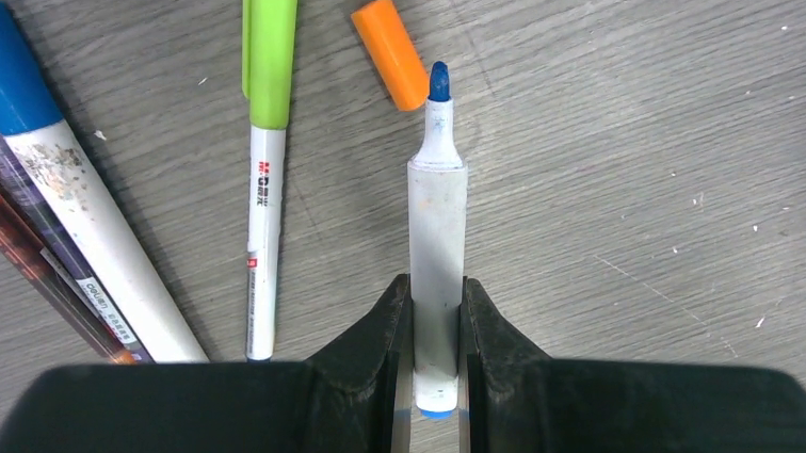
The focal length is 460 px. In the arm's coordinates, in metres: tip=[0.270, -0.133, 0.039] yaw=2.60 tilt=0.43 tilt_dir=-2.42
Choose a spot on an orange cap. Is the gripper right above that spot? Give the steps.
Orange cap: at (377, 20)
Where the gripper would land: (431, 289)
Gap right in the picture ~ -0.012 m
Gap up in the picture ~ 0.079 m
Picture right, in the arm's axes = (cos(yaw), sin(yaw)) = (cos(2.60), sin(2.60)) = (-0.857, 0.516)
Picture up, in the arm's axes = (-sin(yaw), cos(yaw)) = (-0.516, -0.857)
Move = gap right * picture right + gap up * picture up = -0.012 * (-0.857, 0.516) + 0.079 * (-0.516, -0.857) = (-0.030, -0.074) m
Goal = tip + move = (0.270, -0.133) + (-0.030, -0.074) = (0.240, -0.207) m
Length of the move = sqrt((-0.030)**2 + (-0.074)**2) = 0.080 m
Lined up (within 0.02 m)? 0.080 >= 0.02, so no
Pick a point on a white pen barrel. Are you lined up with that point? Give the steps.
White pen barrel: at (48, 150)
Where the gripper would land: (431, 289)
Gap right in the picture ~ -0.104 m
Gap up in the picture ~ 0.047 m
Picture right, in the arm's axes = (cos(yaw), sin(yaw)) = (cos(2.60), sin(2.60)) = (-0.857, 0.516)
Picture up, in the arm's axes = (-sin(yaw), cos(yaw)) = (-0.516, -0.857)
Move = gap right * picture right + gap up * picture up = -0.104 * (-0.857, 0.516) + 0.047 * (-0.516, -0.857) = (0.065, -0.094) m
Goal = tip + move = (0.270, -0.133) + (0.065, -0.094) = (0.335, -0.227) m
Length of the move = sqrt(0.065**2 + (-0.094)**2) = 0.114 m
Lined up (within 0.02 m)? 0.114 >= 0.02, so no
